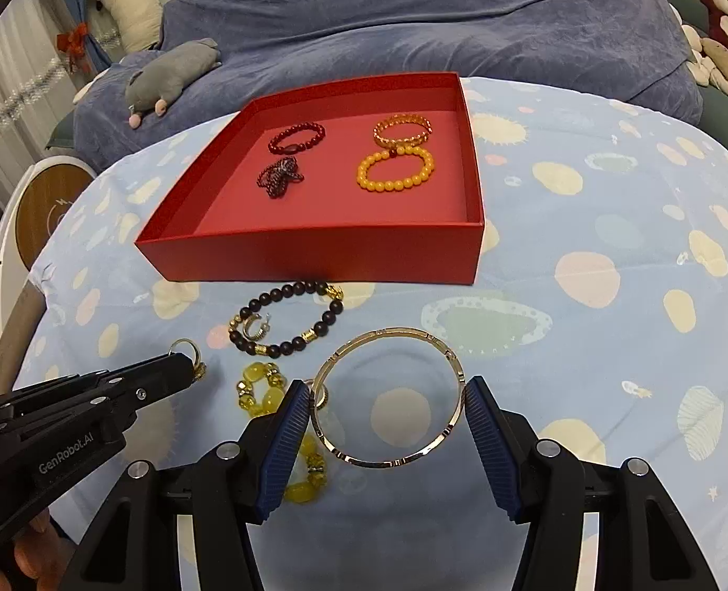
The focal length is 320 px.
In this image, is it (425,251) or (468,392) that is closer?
(468,392)

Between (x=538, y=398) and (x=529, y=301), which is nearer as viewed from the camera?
(x=538, y=398)

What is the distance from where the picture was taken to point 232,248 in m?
0.190

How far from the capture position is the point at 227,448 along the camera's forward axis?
7.5 centimetres

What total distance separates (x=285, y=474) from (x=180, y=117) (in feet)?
3.651

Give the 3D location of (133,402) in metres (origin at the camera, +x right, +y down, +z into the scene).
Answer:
(-0.101, 0.045, 0.109)

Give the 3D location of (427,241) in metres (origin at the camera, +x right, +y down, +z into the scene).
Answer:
(0.032, -0.027, 0.160)

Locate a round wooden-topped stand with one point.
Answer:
(44,205)

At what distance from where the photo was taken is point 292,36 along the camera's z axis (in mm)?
929

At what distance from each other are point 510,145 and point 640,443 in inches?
10.46

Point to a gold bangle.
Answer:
(388, 397)

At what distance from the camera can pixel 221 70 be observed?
87.7cm

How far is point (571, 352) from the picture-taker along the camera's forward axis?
150mm

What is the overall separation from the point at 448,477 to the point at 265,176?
292 mm

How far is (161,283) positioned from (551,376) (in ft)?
0.966

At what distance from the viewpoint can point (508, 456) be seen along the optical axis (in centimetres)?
7.1

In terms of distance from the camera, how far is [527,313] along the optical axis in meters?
0.168

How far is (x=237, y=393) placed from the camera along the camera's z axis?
176mm

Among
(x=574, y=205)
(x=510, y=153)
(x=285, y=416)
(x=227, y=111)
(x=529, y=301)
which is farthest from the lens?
(x=227, y=111)
